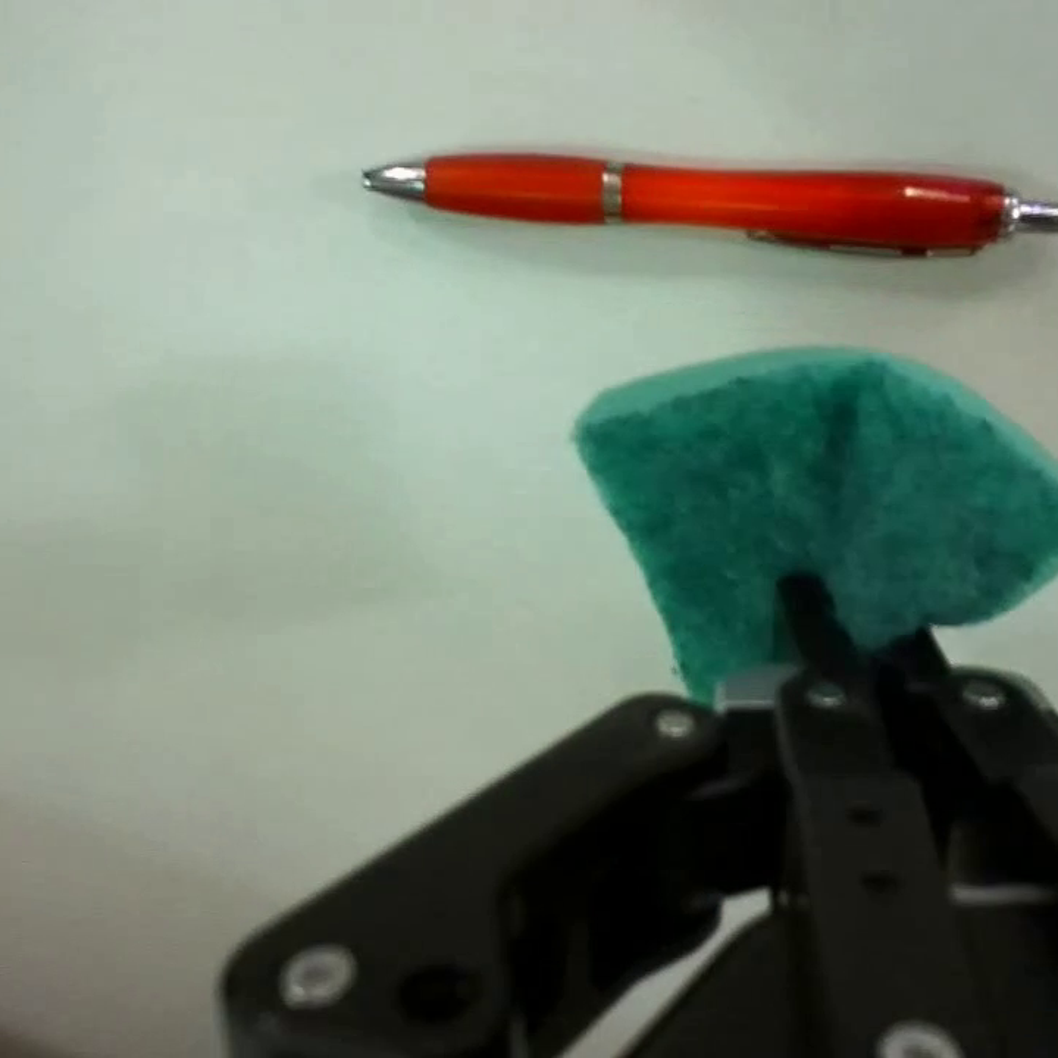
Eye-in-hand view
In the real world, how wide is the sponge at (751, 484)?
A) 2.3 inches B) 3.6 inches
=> A) 2.3 inches
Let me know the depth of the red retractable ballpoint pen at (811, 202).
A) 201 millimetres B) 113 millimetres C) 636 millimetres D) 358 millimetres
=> A) 201 millimetres
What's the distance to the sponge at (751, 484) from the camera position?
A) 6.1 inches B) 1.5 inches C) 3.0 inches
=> A) 6.1 inches
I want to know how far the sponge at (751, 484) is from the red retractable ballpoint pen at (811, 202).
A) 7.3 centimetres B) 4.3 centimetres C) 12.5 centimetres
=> A) 7.3 centimetres
